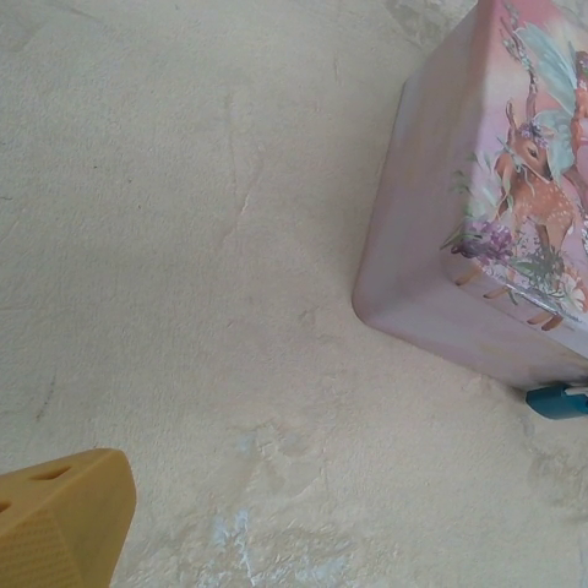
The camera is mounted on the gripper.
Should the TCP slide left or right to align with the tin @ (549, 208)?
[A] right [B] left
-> A
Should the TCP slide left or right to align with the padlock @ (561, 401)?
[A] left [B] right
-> B
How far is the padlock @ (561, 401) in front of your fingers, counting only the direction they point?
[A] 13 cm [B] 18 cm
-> A
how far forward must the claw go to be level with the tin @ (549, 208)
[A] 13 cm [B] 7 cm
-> A
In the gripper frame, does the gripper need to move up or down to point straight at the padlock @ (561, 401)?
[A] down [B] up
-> A
